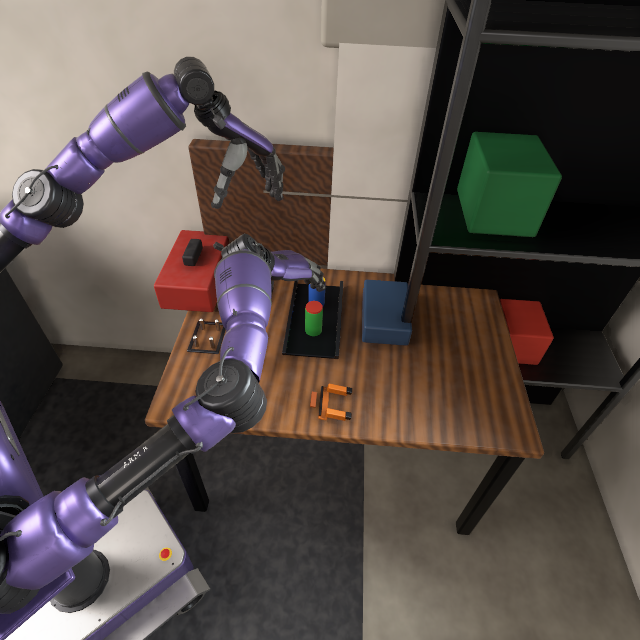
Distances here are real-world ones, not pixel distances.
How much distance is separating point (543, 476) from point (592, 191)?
1.397 m

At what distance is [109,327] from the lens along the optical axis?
8.622 feet

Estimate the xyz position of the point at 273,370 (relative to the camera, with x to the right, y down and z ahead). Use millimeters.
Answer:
(-168, 183, 1650)

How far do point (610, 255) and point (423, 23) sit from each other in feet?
3.025

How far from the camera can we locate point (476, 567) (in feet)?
6.454

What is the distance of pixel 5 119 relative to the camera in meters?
1.784

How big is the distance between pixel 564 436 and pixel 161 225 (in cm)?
231.0

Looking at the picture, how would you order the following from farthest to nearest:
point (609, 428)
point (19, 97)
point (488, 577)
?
1. point (609, 428)
2. point (488, 577)
3. point (19, 97)

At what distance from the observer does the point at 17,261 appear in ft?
7.595

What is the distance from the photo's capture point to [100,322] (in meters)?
2.603

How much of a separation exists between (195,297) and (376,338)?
721 millimetres

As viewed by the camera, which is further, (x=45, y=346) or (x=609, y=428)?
(x=45, y=346)

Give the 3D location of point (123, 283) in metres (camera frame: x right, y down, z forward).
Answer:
(-1.021, -0.190, 2.369)

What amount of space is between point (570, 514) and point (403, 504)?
0.783 metres

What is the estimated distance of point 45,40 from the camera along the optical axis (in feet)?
5.153

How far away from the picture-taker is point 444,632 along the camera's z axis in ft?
5.902

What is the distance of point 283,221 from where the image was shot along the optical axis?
1.917m

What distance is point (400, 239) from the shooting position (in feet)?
6.282

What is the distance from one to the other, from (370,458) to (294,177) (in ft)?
4.624

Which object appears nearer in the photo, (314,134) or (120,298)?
(314,134)

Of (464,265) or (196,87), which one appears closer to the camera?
(196,87)

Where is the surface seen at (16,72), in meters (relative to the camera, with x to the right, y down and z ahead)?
(-1.101, -0.897, 1.654)

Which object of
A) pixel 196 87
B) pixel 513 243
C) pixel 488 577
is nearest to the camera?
pixel 196 87
